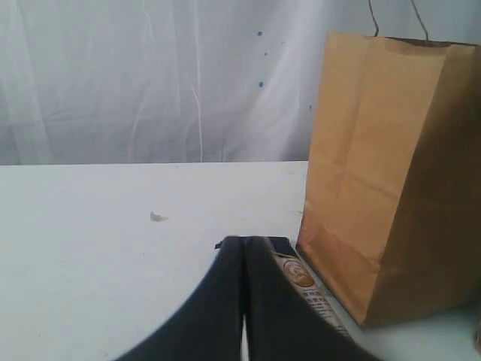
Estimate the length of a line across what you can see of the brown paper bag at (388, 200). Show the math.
True size ~ 24.7 cm
Endpoints: (388, 37), (388, 325)
Apparent size = 325 - 37 = 288 px
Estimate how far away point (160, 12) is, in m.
0.683
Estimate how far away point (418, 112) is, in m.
0.248
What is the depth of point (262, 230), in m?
0.504
